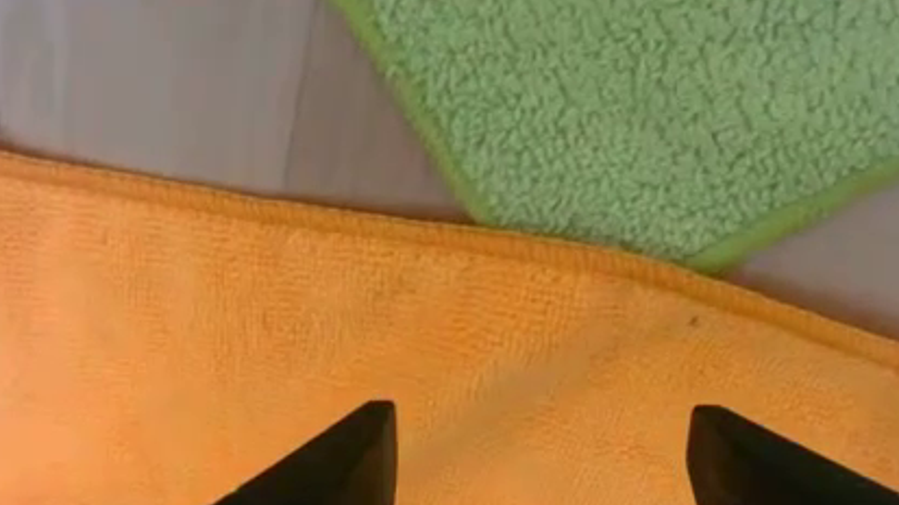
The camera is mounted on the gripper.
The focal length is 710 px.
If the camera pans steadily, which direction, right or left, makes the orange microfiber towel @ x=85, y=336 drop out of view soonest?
Right

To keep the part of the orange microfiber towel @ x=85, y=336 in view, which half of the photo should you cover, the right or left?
Right

